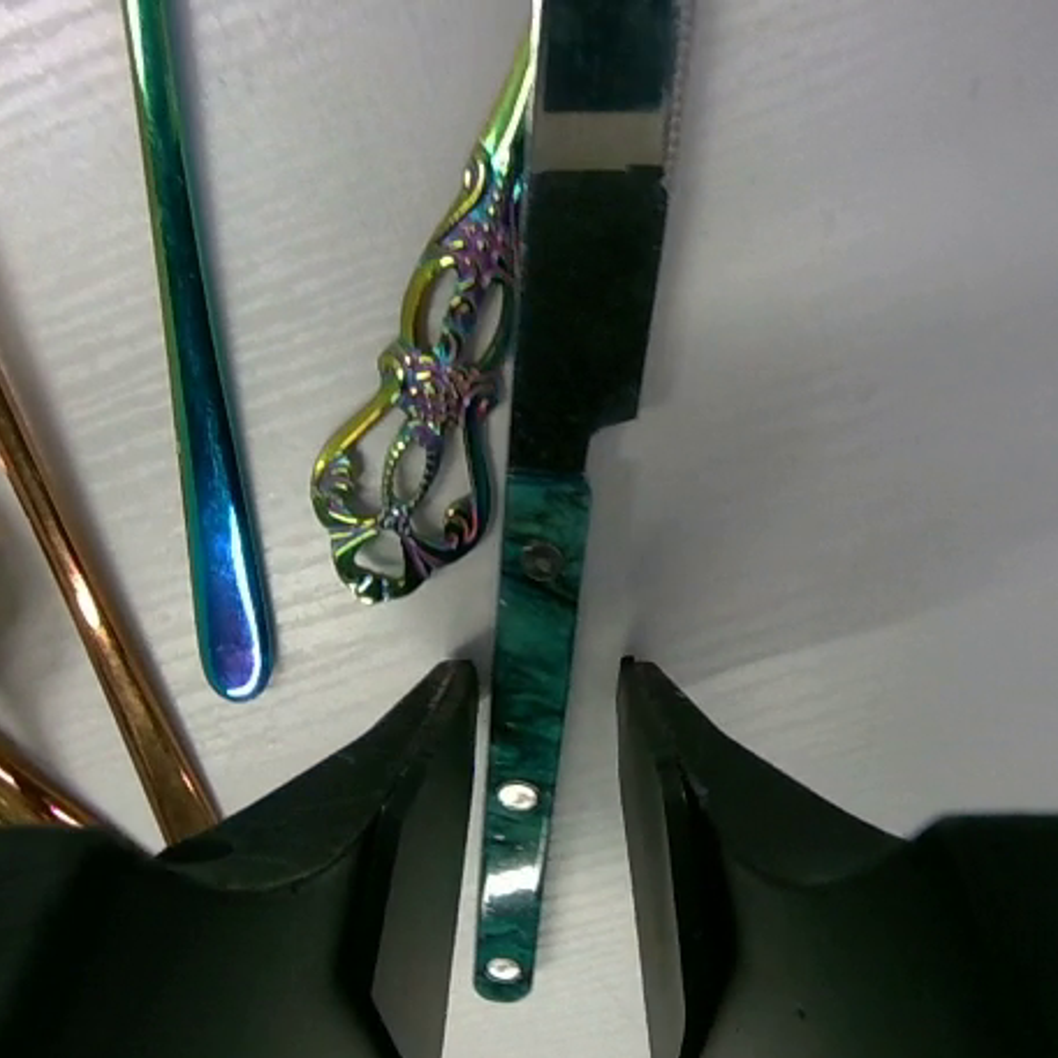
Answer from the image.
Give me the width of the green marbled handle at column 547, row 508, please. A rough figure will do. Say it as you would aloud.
one centimetre
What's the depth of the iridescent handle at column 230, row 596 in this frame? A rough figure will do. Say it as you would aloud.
fourteen centimetres
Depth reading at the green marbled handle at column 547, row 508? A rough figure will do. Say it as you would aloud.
thirteen centimetres
